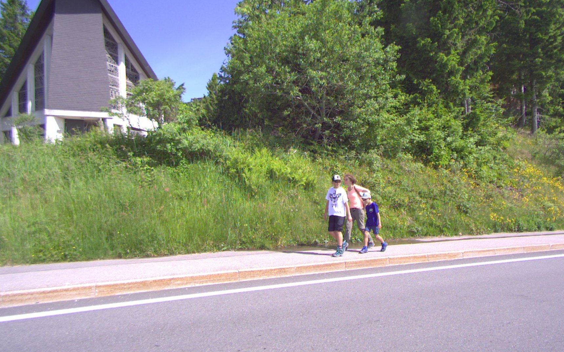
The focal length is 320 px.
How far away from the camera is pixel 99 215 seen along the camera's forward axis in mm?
7037

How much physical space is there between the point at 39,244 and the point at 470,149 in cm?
1568

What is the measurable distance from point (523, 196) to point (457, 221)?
5261mm

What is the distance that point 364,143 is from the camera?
13199mm

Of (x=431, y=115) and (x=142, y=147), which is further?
(x=431, y=115)

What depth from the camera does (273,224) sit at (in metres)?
8.18

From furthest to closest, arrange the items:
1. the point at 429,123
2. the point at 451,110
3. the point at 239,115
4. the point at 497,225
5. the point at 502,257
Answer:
the point at 239,115, the point at 451,110, the point at 429,123, the point at 497,225, the point at 502,257

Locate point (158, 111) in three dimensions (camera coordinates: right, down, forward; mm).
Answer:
(-3506, -1757, 9273)

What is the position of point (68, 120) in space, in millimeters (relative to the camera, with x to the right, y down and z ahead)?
(-14792, -3727, 22688)

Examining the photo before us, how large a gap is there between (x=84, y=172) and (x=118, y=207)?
1627mm

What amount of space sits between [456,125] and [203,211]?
11.5m

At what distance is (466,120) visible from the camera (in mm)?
15407

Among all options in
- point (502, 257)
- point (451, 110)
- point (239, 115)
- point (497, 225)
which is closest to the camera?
point (502, 257)

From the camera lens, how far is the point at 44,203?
724 cm

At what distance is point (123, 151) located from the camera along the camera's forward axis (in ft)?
31.0

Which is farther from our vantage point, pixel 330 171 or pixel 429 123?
pixel 429 123

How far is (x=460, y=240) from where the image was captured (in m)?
8.22

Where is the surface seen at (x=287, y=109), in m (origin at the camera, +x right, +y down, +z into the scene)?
(0.17, -2.16, 11.05)

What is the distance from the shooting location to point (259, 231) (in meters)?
8.08

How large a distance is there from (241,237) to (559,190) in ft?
47.5

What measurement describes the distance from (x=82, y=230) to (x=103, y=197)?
111 centimetres

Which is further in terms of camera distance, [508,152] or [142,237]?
[508,152]

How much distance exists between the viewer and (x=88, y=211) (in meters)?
7.15
